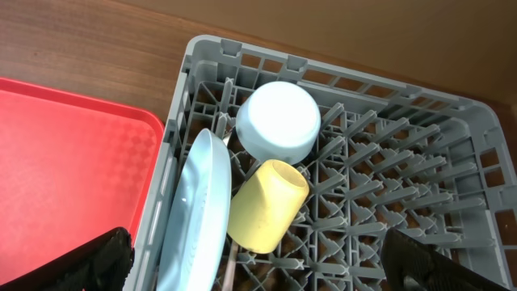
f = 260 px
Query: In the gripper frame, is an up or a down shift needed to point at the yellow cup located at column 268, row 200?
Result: Down.
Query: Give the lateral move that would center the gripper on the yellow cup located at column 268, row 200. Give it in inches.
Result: Right: 0.5 in.
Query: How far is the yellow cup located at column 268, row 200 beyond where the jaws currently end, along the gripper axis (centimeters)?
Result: 14.5 cm.
